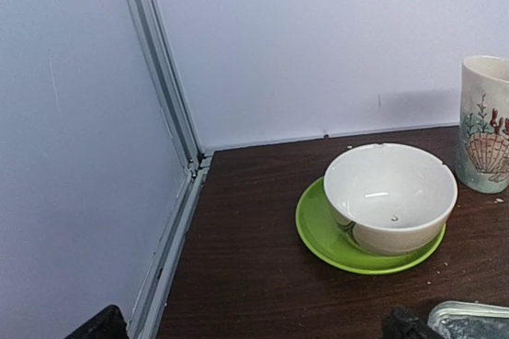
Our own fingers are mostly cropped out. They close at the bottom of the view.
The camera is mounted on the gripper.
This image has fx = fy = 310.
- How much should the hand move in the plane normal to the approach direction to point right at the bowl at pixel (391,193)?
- Right 14.0 cm, down 5.7 cm.
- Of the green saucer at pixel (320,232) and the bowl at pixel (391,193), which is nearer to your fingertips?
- The green saucer.
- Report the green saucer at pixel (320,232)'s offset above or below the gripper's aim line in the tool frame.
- Down 8.9 cm.
